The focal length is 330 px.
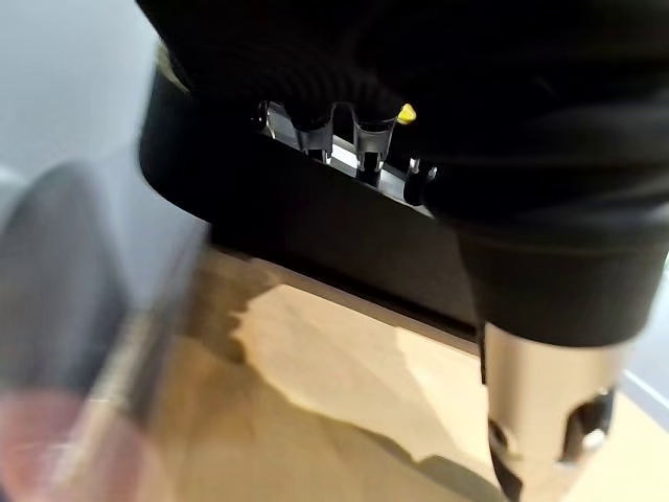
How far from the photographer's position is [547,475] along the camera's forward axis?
7.5cm

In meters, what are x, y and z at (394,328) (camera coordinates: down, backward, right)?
(0.031, -0.170, 0.028)

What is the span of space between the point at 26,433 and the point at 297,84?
0.336ft

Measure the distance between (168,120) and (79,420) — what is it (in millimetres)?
94

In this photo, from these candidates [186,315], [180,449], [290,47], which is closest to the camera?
[290,47]

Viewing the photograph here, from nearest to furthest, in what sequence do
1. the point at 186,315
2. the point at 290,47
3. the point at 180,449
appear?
1. the point at 290,47
2. the point at 180,449
3. the point at 186,315

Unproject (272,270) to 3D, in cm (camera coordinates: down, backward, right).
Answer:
(0.0, -15.7, -3.3)

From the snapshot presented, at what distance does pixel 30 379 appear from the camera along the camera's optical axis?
8.5 centimetres

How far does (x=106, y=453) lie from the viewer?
0.08 metres

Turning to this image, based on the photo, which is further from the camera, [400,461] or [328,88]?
[400,461]

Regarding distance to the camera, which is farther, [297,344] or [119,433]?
[297,344]

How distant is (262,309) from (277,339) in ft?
0.05

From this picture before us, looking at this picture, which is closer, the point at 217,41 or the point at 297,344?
the point at 217,41

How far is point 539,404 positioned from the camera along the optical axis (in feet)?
0.22

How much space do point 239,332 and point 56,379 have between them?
0.175 feet

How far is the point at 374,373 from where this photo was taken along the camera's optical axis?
140 millimetres

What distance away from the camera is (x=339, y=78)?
6.6 centimetres

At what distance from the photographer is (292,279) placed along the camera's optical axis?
0.16 m

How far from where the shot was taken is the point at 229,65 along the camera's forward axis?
71 millimetres

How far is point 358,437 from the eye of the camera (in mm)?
112

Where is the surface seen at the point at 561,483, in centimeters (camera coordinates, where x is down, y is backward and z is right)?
(5.0, -7.6, 5.1)

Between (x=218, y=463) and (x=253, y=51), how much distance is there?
0.10 metres

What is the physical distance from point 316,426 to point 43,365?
0.08 meters
